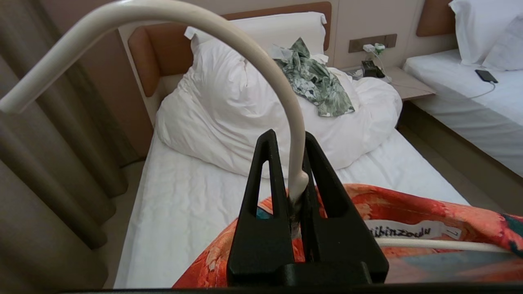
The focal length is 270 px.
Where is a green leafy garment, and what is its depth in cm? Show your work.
Pixel: (315, 83)
Edges: (282, 48), (342, 114)
Apparent span = √((342 - 282)² + (114 - 48)²) = 89 px
Actual span ≈ 35.7 cm
Distance = focal length × actual span / apparent span = 270 × 35.7 / 89 = 108.3 cm
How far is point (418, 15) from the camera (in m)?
1.83
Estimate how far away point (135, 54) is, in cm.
135.1
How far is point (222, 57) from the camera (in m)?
1.01
